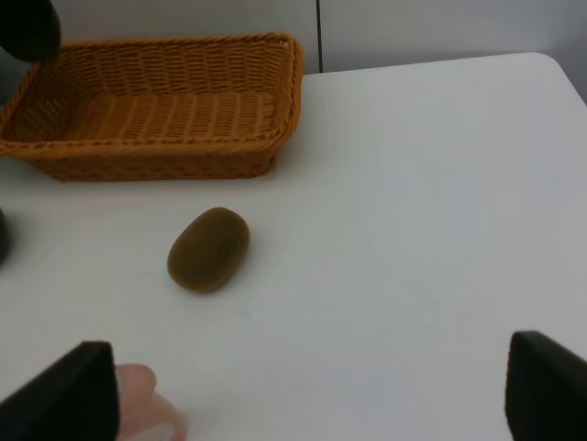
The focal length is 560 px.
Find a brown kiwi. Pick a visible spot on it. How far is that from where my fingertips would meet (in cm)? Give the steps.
Where the fingertips would meet: at (307, 360), depth ≈ 12.0 cm
Brown kiwi: at (207, 250), depth ≈ 45.5 cm
Ahead = object depth − fingertip depth = 45.5 − 12.0 = 33.5 cm
Right of the fingertips ≈ -7.4 cm
Down from the fingertips ≈ -0.6 cm
Straight-line distance = √(ahead² + right² + down²) = √(33.5² + (-7.4)² + (-0.6)²) = 34.3 cm
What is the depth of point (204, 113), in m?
0.64
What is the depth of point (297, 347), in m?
0.42
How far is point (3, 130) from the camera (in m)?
0.54
